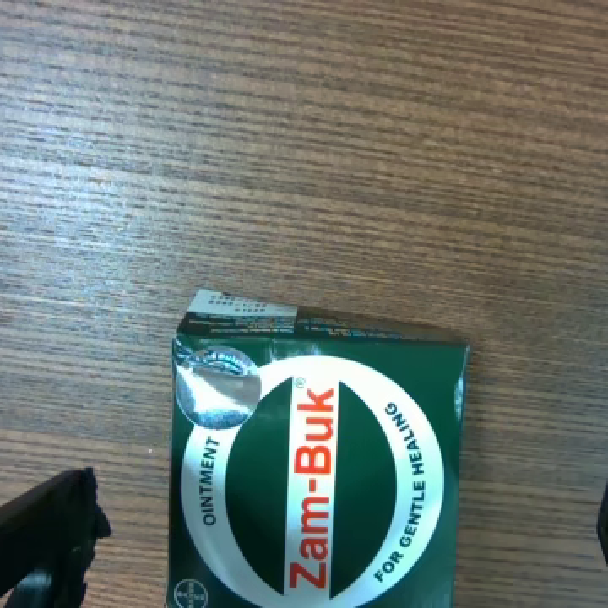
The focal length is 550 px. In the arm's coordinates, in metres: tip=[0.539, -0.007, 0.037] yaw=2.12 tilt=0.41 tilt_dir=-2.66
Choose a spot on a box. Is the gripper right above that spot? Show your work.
Box: pixel (320, 414)
Where the gripper would land: (344, 461)
Offset right in the image ≈ -0.006 m
Offset up in the image ≈ 0.009 m
Image right, in the arm's axes = (cos(yaw), sin(yaw)) = (cos(2.12), sin(2.12)) = (-0.522, 0.853)
Image up, in the arm's axes = (-sin(yaw), cos(yaw)) = (-0.853, -0.522)
Move = offset right × image right + offset up × image up = -0.006 × (-0.522, 0.853) + 0.009 × (-0.853, -0.522) = (-0.005, -0.010) m
Target = tip + move = (0.539, -0.007) + (-0.005, -0.010) = (0.534, -0.017) m
Length of the move = √((-0.005)² + (-0.010)²) = 0.011 m
Lined up (within 0.02 m)? 0.011 < 0.02, so yes
